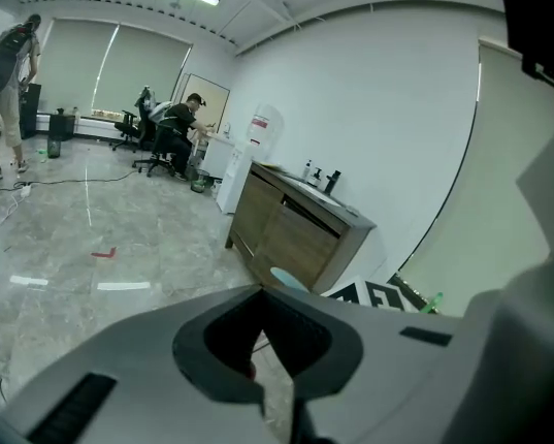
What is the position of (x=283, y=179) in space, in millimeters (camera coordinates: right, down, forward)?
(36, -235, 832)

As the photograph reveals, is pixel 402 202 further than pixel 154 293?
Yes

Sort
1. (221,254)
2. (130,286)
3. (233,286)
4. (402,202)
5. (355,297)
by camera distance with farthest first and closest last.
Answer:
(221,254) → (233,286) → (402,202) → (130,286) → (355,297)

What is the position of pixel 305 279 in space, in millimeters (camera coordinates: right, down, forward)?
(139, 274, 729)

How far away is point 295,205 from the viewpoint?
0.790m

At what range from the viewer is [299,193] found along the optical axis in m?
0.753

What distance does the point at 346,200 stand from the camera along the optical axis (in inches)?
41.51

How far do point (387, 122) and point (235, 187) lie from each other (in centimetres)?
149.1

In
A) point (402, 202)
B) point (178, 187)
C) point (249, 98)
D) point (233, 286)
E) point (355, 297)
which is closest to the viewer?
point (355, 297)

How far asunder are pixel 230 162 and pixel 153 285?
144.7cm

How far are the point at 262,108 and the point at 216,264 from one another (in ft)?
5.216

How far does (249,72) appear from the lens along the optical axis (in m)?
2.009

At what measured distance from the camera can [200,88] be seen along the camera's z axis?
85.74 inches

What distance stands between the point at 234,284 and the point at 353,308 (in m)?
1.080

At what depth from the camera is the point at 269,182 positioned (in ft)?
2.976

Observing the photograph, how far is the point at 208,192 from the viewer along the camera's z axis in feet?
6.773

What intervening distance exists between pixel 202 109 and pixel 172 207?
2.365 metres

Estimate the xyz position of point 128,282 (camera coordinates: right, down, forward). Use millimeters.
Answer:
(-813, 362, 625)

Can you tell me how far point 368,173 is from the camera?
3.063 feet

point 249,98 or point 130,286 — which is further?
point 249,98

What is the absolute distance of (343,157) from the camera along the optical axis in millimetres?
1052

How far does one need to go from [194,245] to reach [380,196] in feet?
4.520

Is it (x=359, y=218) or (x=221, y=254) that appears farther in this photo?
(x=221, y=254)
